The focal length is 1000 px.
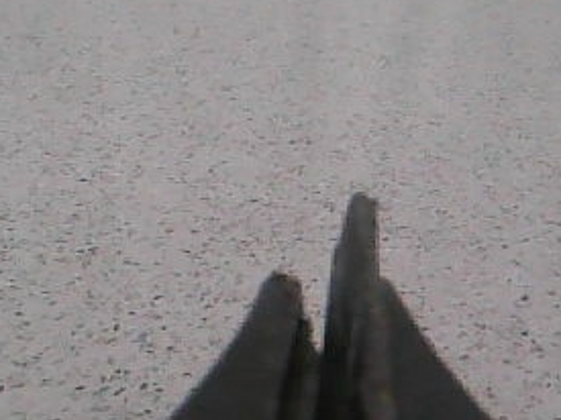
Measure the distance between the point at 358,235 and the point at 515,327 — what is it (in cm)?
17.8

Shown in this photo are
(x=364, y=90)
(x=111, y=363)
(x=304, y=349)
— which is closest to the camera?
(x=304, y=349)

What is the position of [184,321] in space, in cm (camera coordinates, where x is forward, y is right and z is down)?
(30.0, -2.8, 3.2)

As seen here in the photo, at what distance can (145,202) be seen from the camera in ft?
1.220

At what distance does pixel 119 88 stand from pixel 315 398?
0.383 metres

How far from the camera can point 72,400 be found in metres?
0.268

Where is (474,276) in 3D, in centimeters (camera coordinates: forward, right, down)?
(32.5, 6.3, 2.2)

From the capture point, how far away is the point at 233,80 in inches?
19.35

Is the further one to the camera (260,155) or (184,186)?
(260,155)

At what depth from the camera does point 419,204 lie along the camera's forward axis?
0.371 meters

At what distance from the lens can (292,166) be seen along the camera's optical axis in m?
0.400

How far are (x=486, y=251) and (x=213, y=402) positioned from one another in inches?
10.15

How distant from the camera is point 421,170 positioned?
39.8 cm

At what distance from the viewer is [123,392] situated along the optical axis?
0.271 m

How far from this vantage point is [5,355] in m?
0.286

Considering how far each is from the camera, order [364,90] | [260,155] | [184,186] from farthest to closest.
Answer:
[364,90]
[260,155]
[184,186]

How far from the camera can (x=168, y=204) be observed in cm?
37.0

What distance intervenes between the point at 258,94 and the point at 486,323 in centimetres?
20.7

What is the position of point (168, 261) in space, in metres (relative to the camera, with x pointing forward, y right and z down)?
(0.332, -0.036, 0.017)

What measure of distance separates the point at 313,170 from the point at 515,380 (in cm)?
14.7

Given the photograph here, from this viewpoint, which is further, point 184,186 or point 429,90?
point 429,90

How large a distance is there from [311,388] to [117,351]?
0.587 ft

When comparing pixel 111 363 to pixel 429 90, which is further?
pixel 429 90
